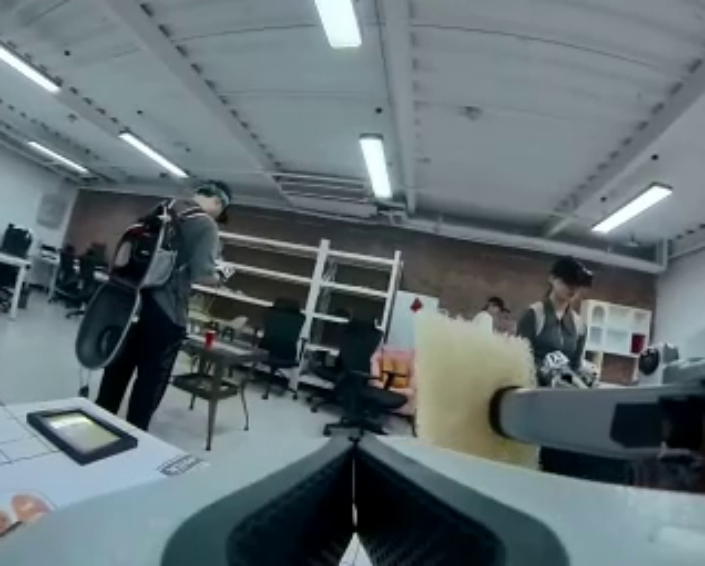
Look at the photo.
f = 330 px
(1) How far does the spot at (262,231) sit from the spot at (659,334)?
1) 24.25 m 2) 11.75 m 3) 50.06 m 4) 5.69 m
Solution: 4)
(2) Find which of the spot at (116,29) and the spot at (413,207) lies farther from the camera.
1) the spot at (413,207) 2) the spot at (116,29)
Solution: 1)
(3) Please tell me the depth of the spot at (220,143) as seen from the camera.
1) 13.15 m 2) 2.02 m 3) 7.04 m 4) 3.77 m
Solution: 4)
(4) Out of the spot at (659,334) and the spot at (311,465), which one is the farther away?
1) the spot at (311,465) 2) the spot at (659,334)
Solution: 2)
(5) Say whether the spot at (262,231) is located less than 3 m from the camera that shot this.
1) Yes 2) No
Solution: 2)
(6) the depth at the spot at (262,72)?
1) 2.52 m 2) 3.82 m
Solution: 1)
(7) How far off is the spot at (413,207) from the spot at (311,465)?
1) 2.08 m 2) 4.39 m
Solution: 2)
